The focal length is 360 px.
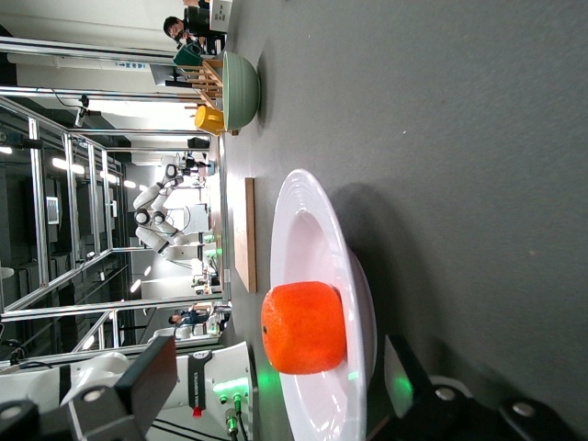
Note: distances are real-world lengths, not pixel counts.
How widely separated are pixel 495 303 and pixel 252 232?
1.996 feet

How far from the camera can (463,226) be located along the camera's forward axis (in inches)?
5.67

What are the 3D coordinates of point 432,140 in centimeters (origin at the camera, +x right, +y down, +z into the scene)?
(6.2, -3.7, 16.2)

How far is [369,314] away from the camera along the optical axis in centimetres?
21.3

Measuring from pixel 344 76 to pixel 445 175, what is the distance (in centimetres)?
13.5

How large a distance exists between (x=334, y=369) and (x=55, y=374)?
762 millimetres

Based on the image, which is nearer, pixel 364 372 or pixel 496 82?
pixel 496 82

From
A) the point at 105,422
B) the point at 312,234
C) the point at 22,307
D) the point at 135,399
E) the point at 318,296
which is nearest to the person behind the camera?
the point at 105,422

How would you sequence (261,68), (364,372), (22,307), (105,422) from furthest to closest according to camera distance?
(22,307) → (261,68) → (364,372) → (105,422)

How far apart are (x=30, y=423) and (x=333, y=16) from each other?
29.5 centimetres

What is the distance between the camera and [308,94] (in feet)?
1.13

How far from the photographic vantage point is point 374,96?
8.44 inches

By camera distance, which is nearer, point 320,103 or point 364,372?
point 364,372

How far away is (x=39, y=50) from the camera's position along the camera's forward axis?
4.089ft

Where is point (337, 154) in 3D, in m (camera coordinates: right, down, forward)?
(0.031, -0.051, 0.274)

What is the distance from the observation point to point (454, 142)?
0.484 ft

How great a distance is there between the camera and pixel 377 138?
0.21m

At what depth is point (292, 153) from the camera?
16.16 inches

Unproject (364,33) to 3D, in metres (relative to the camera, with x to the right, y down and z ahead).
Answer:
(0.043, -0.120, 0.224)

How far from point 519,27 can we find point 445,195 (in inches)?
2.58

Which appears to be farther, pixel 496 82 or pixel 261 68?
pixel 261 68

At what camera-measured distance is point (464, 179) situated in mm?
143

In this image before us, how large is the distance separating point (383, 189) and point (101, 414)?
0.17 meters
